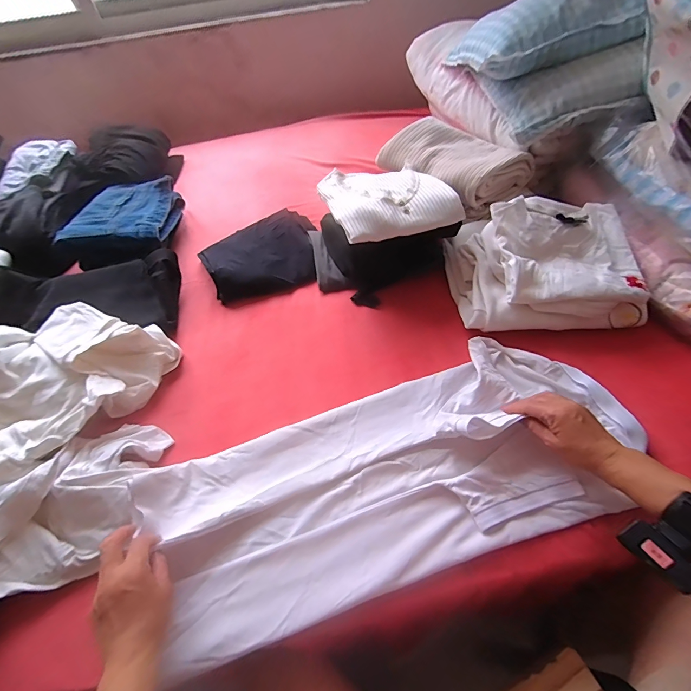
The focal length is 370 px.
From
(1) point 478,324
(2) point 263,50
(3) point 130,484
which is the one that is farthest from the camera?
(2) point 263,50

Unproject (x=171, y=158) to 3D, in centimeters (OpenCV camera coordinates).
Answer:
(-50.9, -54.8, 108.0)

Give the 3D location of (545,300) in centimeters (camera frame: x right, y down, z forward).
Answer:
(34.0, -7.7, 62.7)

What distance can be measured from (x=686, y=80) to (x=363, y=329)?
2.042 ft

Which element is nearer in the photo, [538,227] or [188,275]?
[538,227]

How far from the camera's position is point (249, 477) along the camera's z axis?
0.54 meters

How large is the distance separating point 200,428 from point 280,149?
0.88 metres

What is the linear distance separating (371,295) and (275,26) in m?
1.04

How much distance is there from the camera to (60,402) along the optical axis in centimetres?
55.2

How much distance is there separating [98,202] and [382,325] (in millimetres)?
733

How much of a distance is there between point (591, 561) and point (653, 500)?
140 millimetres

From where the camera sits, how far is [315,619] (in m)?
0.44

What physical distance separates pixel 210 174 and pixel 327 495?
38.23 inches

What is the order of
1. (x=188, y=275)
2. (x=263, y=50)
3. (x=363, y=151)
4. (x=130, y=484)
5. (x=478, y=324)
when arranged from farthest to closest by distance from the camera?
(x=263, y=50) → (x=363, y=151) → (x=188, y=275) → (x=478, y=324) → (x=130, y=484)

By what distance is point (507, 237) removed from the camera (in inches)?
26.01

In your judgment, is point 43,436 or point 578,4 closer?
point 43,436

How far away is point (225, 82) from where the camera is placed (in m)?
1.27

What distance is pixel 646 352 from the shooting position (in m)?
0.64

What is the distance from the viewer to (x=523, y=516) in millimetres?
496

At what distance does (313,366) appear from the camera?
0.66m

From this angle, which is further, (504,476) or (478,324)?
(478,324)

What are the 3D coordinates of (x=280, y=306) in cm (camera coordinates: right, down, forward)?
(-13.0, -7.7, 73.4)

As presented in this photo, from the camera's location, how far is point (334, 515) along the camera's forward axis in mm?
509
